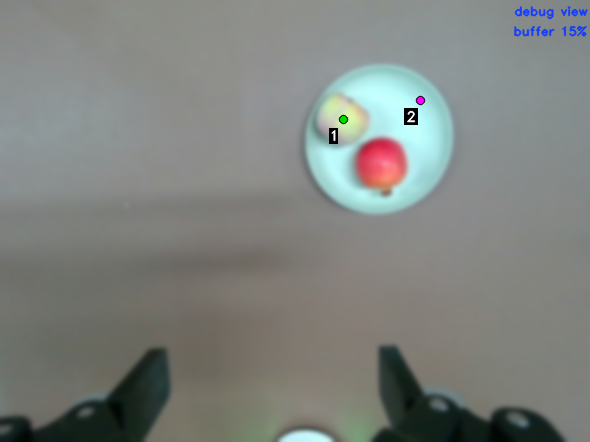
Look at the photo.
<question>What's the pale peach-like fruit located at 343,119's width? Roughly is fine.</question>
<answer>8 centimetres.</answer>
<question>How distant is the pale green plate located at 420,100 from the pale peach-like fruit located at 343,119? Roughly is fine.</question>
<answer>13 centimetres.</answer>
